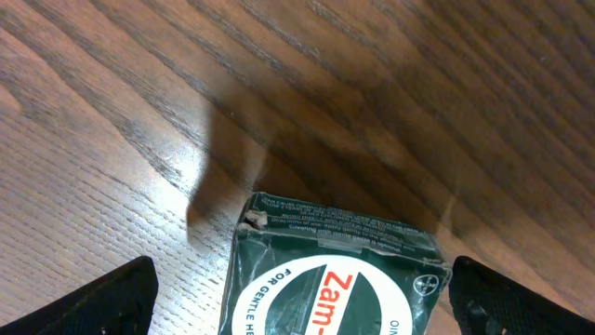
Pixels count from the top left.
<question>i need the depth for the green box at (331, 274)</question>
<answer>~9 centimeters</answer>
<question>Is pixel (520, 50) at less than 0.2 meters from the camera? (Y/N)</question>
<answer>Y</answer>
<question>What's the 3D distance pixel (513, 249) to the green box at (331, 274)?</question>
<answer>~7 centimeters</answer>
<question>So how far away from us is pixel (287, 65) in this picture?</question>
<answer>~9 centimeters</answer>
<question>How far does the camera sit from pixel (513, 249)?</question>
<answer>~11 centimeters</answer>
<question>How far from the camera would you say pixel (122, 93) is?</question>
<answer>~10 centimeters</answer>
